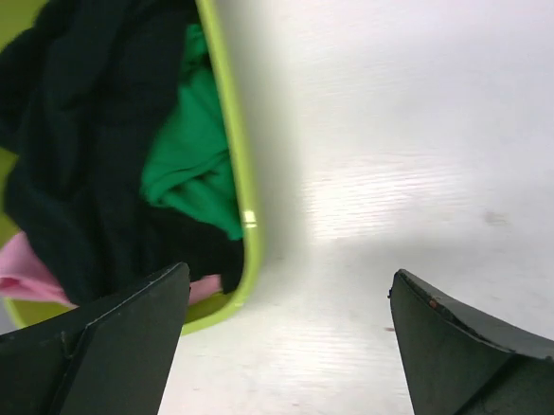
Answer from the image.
Query: Which side edge, left or right, could the cloth seen at (187, 177) reach only after the longer sideways trip?
Result: Right.
Query: Which way should the green basket seen at (17, 21) slide to reach the farther side edge of the photo, left or right?
Result: Right.
